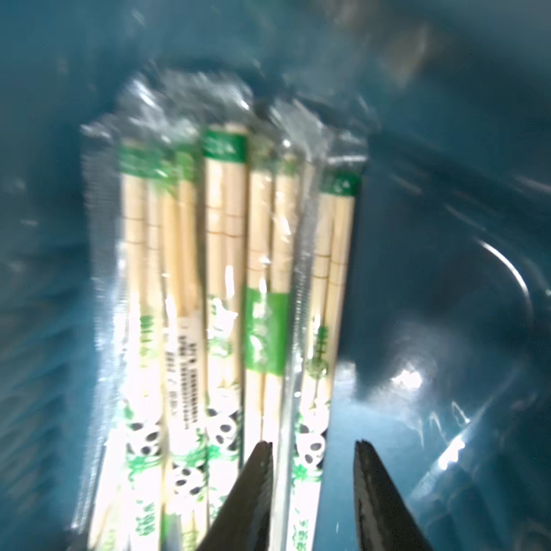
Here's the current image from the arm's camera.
how wide is the green label seen at (267, 306), more than 3 centimetres?
A: Yes
B: No
Answer: B
